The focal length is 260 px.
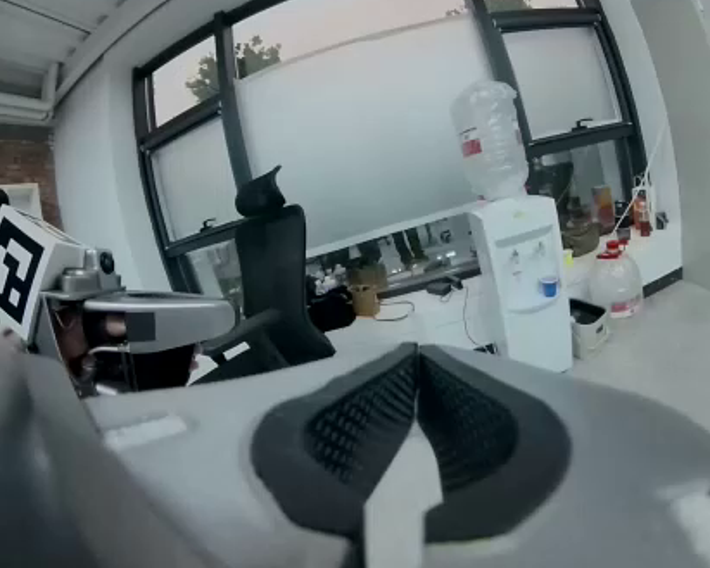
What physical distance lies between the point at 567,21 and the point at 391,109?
1.361m

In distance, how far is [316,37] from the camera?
1229 millimetres

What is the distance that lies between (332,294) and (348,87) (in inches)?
49.27

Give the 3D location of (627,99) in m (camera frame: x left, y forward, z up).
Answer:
(-1.738, 0.820, 1.106)

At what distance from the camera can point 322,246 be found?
169.8 cm

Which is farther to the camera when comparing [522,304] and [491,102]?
[522,304]

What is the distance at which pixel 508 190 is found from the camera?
0.830 m

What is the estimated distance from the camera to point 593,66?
861 millimetres

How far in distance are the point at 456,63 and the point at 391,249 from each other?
125.6 centimetres

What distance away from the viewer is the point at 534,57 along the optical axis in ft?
3.139

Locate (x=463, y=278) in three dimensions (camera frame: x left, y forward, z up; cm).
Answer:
(-66.2, 152.9, 1.4)

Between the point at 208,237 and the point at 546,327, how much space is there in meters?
2.109

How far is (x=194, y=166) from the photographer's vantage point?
1697mm

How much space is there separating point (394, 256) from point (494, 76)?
51.21 inches

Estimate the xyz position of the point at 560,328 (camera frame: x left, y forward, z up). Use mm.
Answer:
(-860, 933, -241)

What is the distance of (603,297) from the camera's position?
3.087 ft

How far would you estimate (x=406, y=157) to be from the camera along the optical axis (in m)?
1.380

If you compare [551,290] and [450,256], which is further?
[450,256]

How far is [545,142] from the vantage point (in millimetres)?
1117

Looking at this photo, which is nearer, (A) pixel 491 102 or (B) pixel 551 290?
(A) pixel 491 102

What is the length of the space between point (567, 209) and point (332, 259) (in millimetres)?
1653
